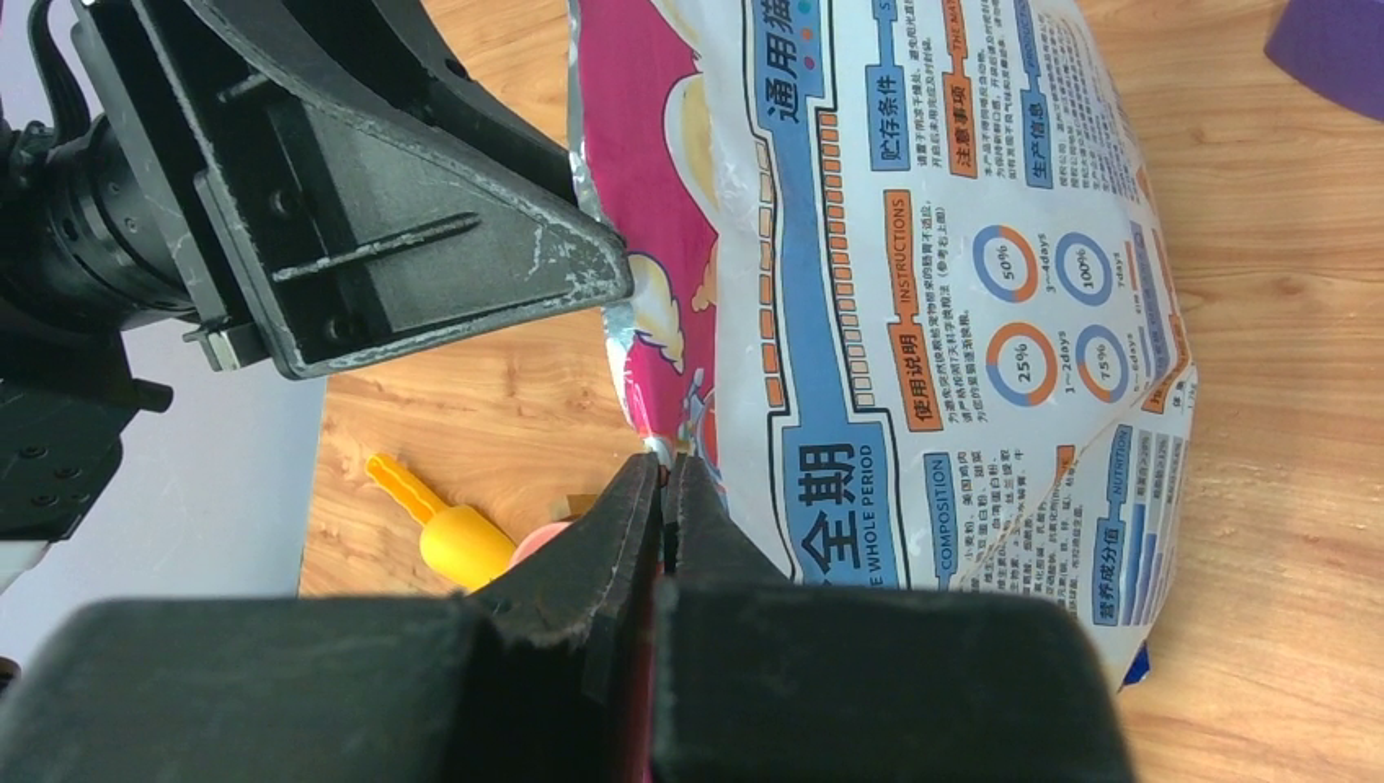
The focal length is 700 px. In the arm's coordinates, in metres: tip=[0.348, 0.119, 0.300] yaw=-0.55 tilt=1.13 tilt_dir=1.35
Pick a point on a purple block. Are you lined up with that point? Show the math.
Purple block: pixel (1329, 36)
Going straight down, the gripper lands at: (979, 484)
Offset right in the picture ~ 0.156 m
Offset up in the picture ~ 0.179 m
Picture right, in the arm's axes = (cos(yaw), sin(yaw)) = (cos(-0.55), sin(-0.55)) = (0.853, -0.523)
Picture up, in the arm's axes = (-sin(yaw), cos(yaw)) = (0.523, 0.853)
Move = offset right * picture right + offset up * picture up = 0.156 * (0.853, -0.523) + 0.179 * (0.523, 0.853) = (0.227, 0.071) m
Goal = tip + move = (0.348, 0.119) + (0.227, 0.071) = (0.575, 0.190) m
Distance to move = sqrt(0.227**2 + 0.071**2) = 0.238 m
Lined up (within 0.02 m)? 0.238 >= 0.02, so no
